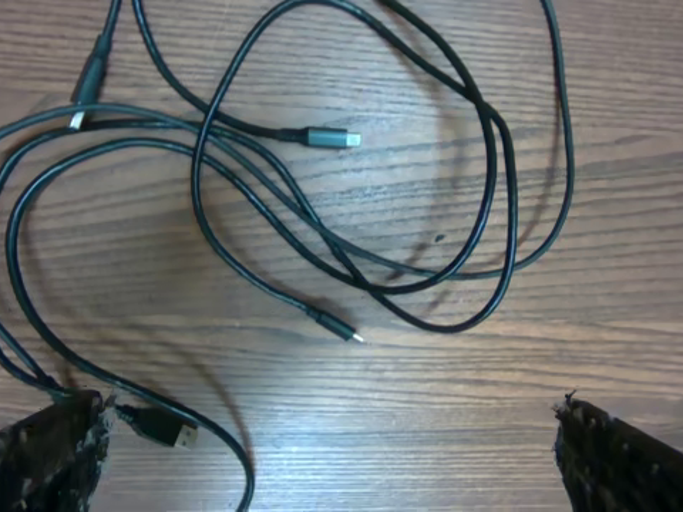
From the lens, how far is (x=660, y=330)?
30.6cm

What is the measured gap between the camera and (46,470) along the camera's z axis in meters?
0.076

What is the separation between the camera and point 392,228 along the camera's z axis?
0.273m

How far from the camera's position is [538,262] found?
0.288 metres

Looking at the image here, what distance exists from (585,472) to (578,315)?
0.236m

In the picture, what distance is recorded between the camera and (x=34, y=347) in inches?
10.18

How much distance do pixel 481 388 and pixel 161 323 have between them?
0.201 m

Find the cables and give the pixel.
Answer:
(340,259)

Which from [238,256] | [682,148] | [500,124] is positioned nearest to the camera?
[500,124]

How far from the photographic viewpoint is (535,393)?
0.302 meters

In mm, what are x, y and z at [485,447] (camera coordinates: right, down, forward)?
(95, 126, 303)

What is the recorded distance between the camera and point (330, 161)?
26.3 centimetres

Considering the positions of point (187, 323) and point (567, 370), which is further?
point (567, 370)

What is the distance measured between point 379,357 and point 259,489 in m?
0.113

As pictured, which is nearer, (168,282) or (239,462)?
(168,282)

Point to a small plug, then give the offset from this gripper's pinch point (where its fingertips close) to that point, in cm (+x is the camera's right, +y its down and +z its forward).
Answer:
[340,332], offset (0.1, 1.0, 17.4)

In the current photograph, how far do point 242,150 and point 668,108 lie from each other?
259 millimetres

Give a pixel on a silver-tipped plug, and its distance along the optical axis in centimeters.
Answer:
(330, 138), 24.7 centimeters

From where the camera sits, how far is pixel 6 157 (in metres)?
0.242

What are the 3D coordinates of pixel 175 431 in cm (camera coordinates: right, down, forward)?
(-9.6, 10.2, 26.7)

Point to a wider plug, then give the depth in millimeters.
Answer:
(171, 425), 267 millimeters
